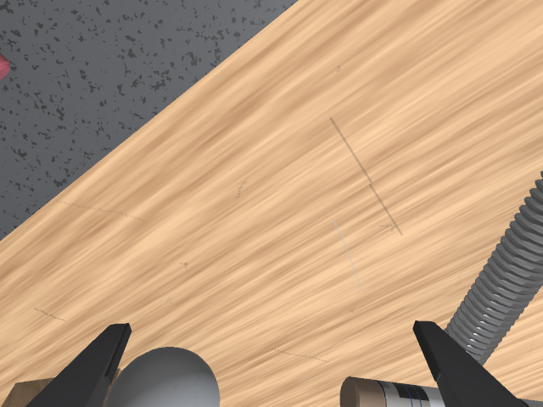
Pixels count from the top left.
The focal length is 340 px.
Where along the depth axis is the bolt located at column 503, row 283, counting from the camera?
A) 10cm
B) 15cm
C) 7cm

A) 10cm

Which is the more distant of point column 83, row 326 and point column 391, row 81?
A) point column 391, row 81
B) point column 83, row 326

B) point column 83, row 326

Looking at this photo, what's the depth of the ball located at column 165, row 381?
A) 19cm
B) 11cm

B) 11cm

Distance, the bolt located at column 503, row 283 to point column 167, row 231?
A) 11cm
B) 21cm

A) 11cm

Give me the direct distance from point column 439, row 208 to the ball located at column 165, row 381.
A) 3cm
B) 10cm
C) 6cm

B) 10cm

